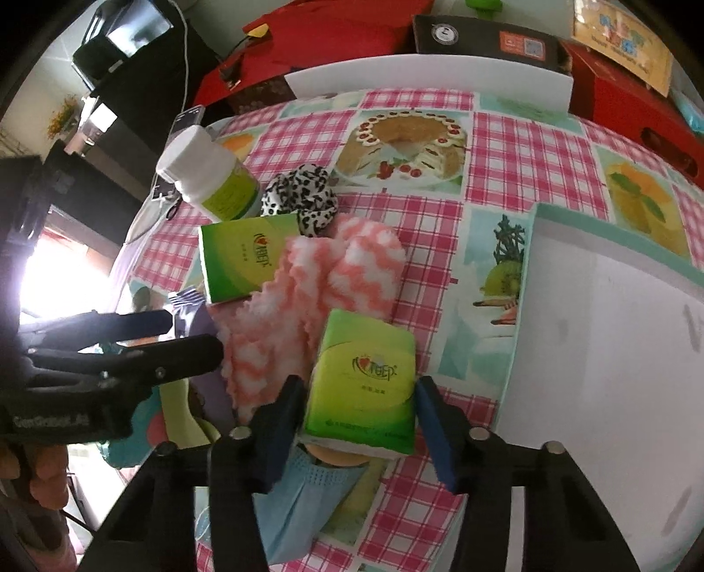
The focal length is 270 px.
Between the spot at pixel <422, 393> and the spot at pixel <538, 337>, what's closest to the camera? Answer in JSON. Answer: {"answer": "spot at pixel <422, 393>"}
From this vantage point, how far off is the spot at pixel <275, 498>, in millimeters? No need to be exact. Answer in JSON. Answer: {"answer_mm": 115}
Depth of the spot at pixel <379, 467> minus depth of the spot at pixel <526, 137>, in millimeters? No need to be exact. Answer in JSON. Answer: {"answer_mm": -34}
